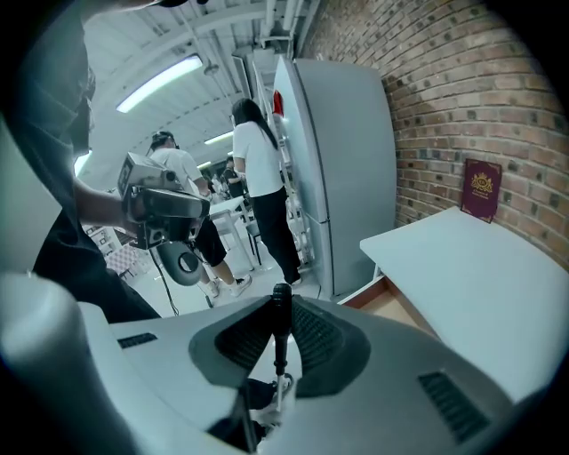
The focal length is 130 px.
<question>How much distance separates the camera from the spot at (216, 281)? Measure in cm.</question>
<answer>The spot at (216, 281) lies at roughly 142.2 centimetres from the camera.</answer>
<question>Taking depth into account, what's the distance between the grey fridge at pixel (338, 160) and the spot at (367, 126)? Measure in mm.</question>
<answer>Going straight from the grey fridge at pixel (338, 160) to the spot at (367, 126) covers 252 millimetres.</answer>
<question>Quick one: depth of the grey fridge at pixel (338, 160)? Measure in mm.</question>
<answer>The grey fridge at pixel (338, 160) has a depth from the camera of 564 millimetres.</answer>
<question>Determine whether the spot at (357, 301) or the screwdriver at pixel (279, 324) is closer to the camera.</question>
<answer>The nearer to the camera, of the spot at (357, 301) and the screwdriver at pixel (279, 324), is the screwdriver at pixel (279, 324).</answer>
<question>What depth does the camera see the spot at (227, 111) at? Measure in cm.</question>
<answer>The z-distance from the camera to the spot at (227, 111) is 235.5 centimetres.</answer>
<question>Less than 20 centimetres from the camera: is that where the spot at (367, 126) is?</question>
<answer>no</answer>
